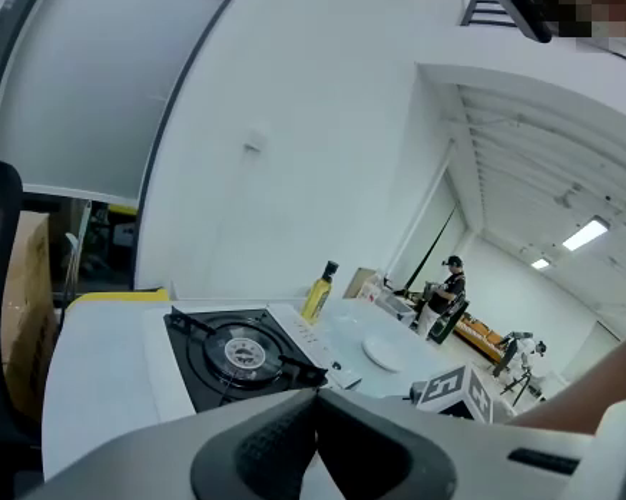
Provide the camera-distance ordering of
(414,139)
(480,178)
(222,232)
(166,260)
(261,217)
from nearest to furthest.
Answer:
(166,260) → (222,232) → (261,217) → (414,139) → (480,178)

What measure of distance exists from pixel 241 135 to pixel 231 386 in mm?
984

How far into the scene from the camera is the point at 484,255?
451.5cm

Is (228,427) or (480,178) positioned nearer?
(228,427)

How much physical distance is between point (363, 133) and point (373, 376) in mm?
1368

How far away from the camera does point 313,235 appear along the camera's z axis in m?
1.45

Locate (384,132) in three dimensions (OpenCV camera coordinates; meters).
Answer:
(0.491, -0.834, 1.423)

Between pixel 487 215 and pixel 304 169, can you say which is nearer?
pixel 304 169

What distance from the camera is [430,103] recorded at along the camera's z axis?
159.0cm

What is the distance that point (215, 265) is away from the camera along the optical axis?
1085 mm

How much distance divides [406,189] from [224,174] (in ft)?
5.31

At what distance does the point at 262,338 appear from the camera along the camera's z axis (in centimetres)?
35.5

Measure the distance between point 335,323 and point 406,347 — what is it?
0.30 meters

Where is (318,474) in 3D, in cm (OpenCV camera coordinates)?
(0.8, 33.5, 22.0)

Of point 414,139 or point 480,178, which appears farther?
point 480,178

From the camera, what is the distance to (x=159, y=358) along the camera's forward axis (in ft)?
0.75

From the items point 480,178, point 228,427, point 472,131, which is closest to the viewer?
point 228,427

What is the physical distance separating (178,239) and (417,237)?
306.2 centimetres

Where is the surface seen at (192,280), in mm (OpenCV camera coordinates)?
(-620, 140, 1023)

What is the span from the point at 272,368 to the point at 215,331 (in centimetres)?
10.9

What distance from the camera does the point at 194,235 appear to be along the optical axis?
3.117 ft

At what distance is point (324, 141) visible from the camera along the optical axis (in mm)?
1183

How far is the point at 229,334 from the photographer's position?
329mm
